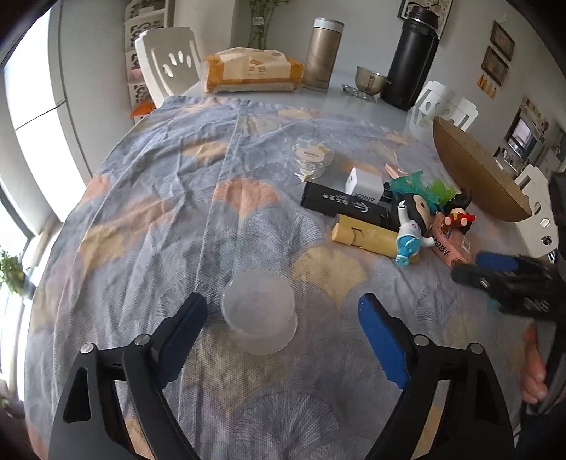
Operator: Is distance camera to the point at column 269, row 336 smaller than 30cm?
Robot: yes
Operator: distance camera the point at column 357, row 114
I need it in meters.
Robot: Close to 0.367m.
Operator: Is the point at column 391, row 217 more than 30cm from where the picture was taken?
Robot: no
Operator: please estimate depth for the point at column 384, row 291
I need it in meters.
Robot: About 0.143m.
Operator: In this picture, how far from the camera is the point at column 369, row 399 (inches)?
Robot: Looks like 3.7in.
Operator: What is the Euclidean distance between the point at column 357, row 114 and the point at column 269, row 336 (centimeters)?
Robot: They're about 42.4cm apart.
